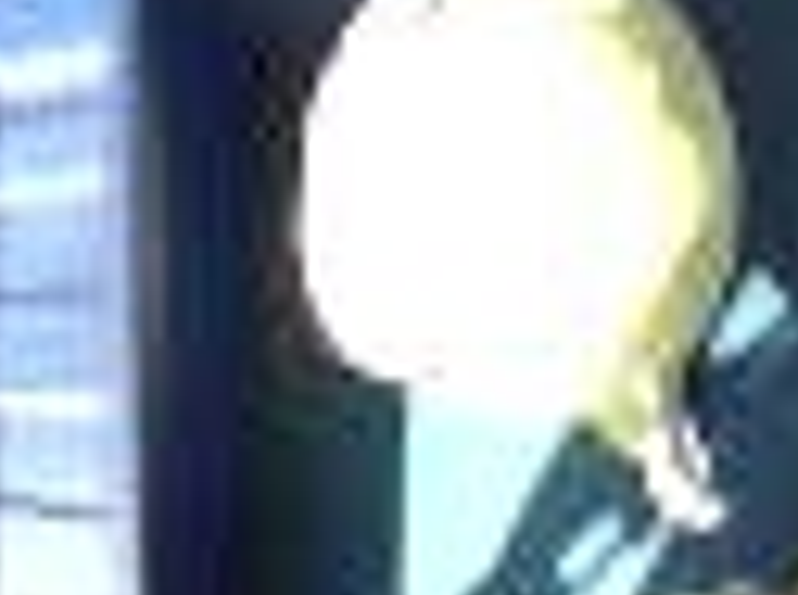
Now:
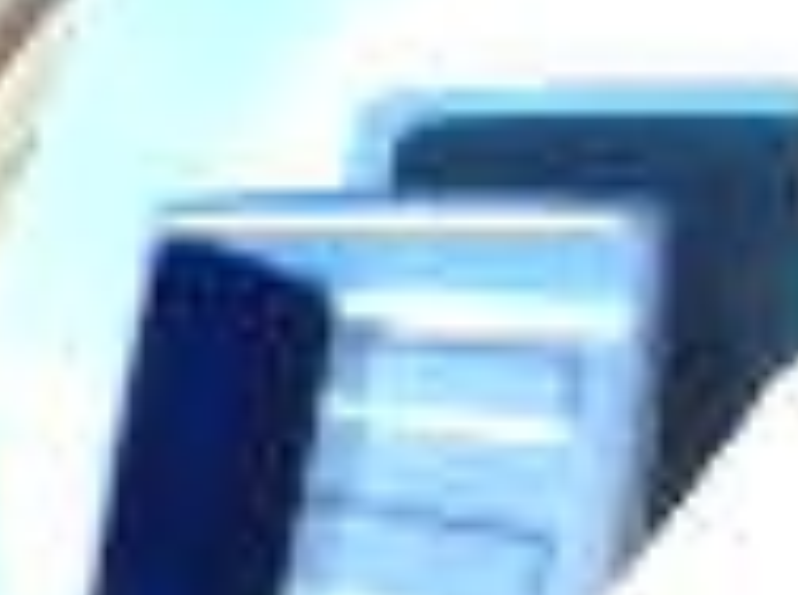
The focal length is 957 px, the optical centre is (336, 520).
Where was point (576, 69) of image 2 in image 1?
out of view
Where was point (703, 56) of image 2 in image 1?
out of view
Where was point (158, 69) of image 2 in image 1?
out of view
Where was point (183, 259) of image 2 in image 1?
out of view
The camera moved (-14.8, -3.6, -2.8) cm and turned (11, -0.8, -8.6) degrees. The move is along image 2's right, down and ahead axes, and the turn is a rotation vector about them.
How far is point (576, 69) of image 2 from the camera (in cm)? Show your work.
Same point in image 1: out of view, so can't triangulate
Depth ≈ 44.0 cm
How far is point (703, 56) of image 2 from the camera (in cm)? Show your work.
Same point in image 1: out of view, so can't triangulate
Depth ≈ 40.9 cm
